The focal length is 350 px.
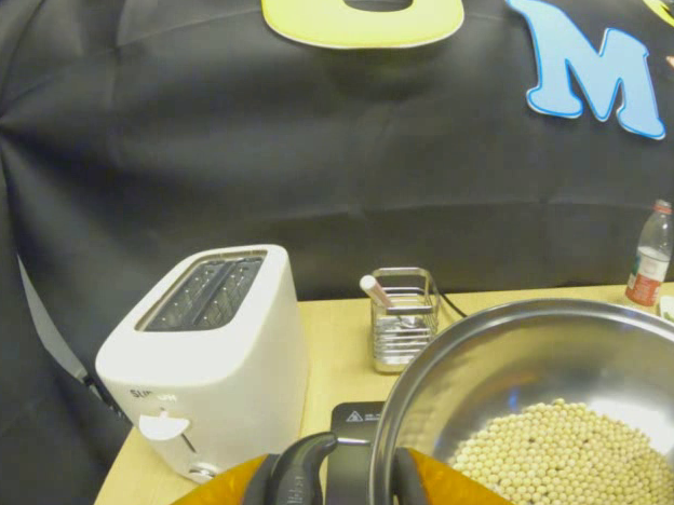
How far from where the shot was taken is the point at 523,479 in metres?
0.142

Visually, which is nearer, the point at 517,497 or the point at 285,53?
the point at 517,497

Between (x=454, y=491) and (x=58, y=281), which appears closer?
(x=454, y=491)

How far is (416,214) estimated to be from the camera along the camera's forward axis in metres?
0.531

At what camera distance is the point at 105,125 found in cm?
42.5

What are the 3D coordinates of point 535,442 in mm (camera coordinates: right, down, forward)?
(136, 137, 168)

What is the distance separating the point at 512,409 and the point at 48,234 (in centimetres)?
74.1

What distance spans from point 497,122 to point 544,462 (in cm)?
52.4

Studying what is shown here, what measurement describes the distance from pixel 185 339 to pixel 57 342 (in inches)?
24.71

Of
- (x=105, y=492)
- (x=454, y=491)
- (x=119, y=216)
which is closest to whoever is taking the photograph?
(x=454, y=491)

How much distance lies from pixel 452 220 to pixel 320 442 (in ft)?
1.567

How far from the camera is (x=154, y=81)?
40.9 centimetres

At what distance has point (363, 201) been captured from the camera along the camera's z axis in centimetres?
52.1

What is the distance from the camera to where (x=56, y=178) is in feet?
1.464

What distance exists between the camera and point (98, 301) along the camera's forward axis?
0.552 meters

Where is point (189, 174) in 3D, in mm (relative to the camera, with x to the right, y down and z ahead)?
(-221, -143, 482)

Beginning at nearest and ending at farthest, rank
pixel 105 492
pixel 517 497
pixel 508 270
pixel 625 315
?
1. pixel 517 497
2. pixel 625 315
3. pixel 105 492
4. pixel 508 270

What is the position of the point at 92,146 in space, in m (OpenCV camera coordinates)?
(-0.391, -0.218, 0.436)

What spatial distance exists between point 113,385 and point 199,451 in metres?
0.092

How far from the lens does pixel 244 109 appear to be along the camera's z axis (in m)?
0.447

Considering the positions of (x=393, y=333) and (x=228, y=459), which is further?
(x=393, y=333)

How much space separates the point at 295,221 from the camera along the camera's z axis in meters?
0.531

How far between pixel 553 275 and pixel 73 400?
97.3cm
